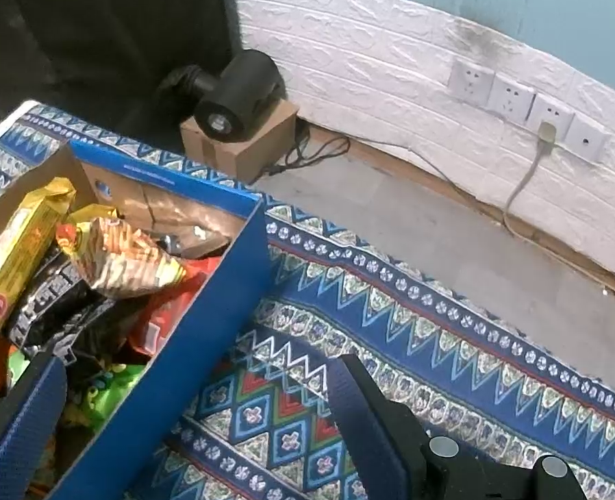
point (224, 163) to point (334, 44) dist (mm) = 354
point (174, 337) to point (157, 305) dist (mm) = 54
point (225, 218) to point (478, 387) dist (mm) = 263
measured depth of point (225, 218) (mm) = 334
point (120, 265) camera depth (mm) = 249
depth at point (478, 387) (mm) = 338
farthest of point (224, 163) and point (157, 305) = point (224, 163)
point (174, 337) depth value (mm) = 237
